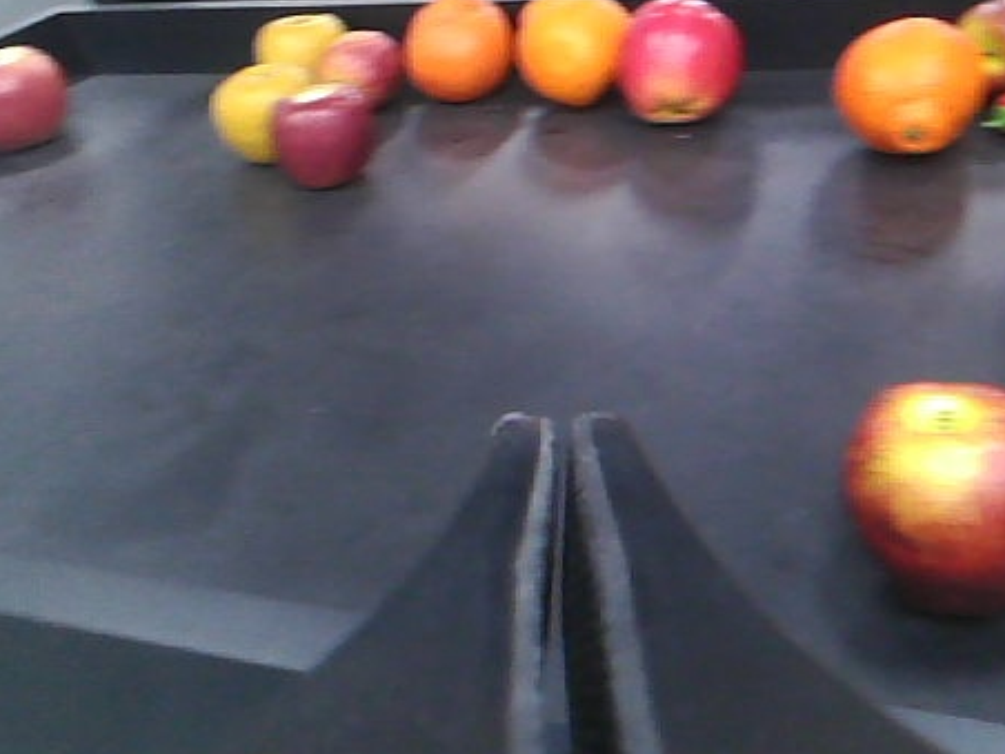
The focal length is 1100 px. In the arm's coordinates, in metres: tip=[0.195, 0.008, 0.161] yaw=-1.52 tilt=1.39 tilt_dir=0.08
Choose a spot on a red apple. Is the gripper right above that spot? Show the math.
Red apple: pixel (957, 474)
Where the gripper would land: below the image
Offset right in the image ~ 0.120 m
Offset up in the image ~ 0.191 m
Image right, in the arm's axes = (cos(yaw), sin(yaw)) = (cos(-1.52), sin(-1.52)) = (0.051, -0.999)
Image up, in the arm's axes = (-sin(yaw), cos(yaw)) = (0.999, 0.051)
Move = offset right * image right + offset up * image up = 0.120 * (0.051, -0.999) + 0.191 * (0.999, 0.051) = (0.197, -0.110) m
Goal = tip + move = (0.195, 0.008) + (0.197, -0.110) = (0.392, -0.102) m
Distance to move = sqrt(0.197**2 + (-0.110)**2) = 0.226 m
Lined up (within 0.02 m)? 0.226 >= 0.02, so no
